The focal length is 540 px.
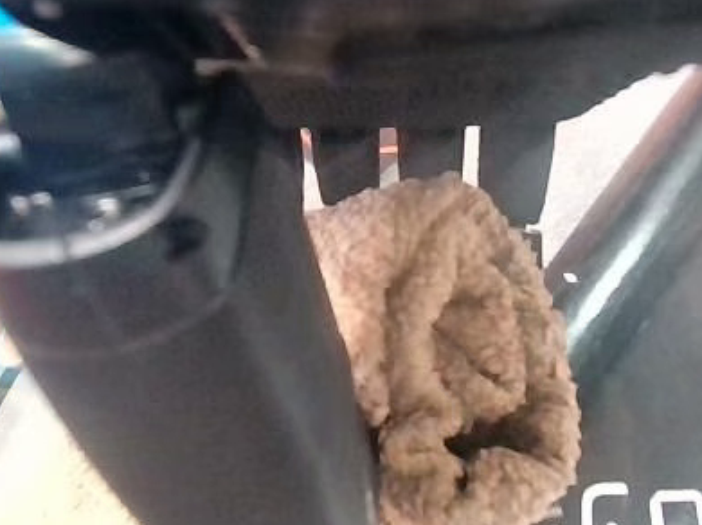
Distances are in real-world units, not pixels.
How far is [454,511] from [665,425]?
0.10m

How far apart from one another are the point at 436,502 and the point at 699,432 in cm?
10.3

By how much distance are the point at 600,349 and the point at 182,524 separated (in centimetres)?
12.3

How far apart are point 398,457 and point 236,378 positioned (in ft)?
0.09

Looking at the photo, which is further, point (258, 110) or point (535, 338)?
point (535, 338)

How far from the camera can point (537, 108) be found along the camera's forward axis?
67 mm

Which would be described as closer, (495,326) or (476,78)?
(476,78)

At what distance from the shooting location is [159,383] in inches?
2.51

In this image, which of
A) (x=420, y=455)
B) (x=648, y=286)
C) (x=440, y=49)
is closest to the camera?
(x=440, y=49)

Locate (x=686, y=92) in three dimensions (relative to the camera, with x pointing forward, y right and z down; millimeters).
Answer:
(176, 111, -56)

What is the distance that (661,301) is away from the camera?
0.16 m

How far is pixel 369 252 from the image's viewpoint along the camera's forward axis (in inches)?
3.23

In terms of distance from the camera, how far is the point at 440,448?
0.08 m

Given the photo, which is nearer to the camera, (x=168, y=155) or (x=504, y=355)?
(x=168, y=155)

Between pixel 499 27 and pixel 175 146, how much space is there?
3.5 centimetres

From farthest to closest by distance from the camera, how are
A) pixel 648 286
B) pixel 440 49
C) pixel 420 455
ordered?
pixel 648 286, pixel 420 455, pixel 440 49

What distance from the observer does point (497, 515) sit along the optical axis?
0.08m

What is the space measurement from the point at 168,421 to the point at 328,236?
0.04 m

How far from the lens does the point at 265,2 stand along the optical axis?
5.1 cm

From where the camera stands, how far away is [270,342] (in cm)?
6.5

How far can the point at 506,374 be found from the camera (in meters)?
0.08

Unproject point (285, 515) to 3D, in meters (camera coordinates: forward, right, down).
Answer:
(0.075, -0.009, 0.035)

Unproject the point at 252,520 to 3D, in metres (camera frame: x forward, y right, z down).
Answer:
(0.075, -0.013, 0.036)
